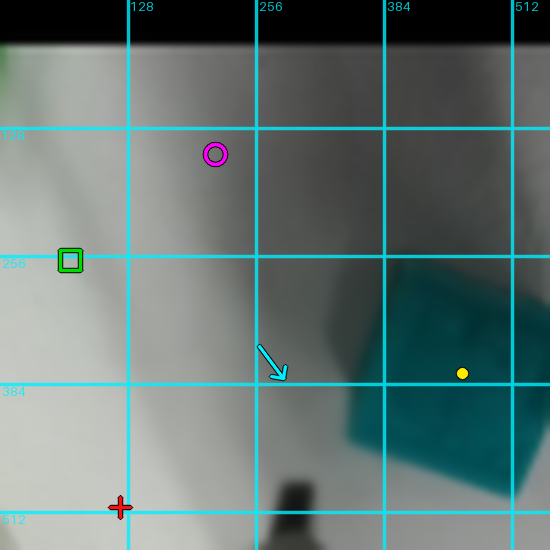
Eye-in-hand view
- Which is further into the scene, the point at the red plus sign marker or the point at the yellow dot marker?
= point at the red plus sign marker
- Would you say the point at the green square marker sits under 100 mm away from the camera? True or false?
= false
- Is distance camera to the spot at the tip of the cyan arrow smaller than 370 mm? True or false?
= true
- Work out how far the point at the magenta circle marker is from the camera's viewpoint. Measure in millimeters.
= 244
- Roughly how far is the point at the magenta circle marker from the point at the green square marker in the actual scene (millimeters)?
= 64
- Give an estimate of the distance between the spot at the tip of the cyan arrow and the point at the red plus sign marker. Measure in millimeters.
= 84
